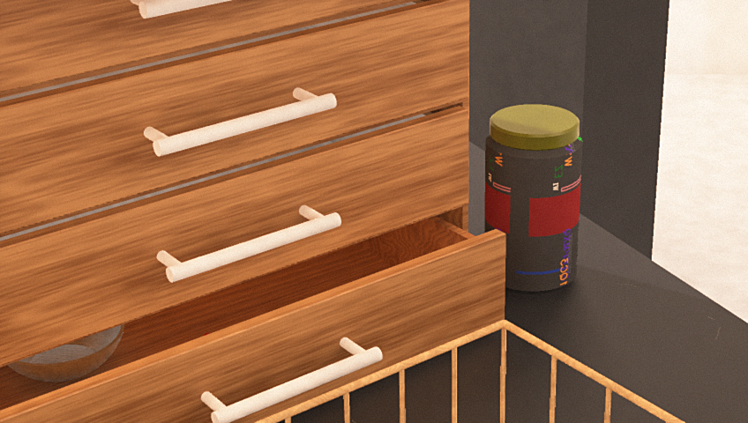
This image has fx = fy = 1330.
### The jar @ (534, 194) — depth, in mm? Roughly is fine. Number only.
1132

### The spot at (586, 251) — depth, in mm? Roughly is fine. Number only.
1253

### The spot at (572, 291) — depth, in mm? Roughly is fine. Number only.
1182

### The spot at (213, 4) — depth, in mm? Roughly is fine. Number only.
902

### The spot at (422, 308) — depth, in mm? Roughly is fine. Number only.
1052

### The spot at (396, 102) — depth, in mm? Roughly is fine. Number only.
1029

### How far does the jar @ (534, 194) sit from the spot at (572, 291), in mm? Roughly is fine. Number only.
107

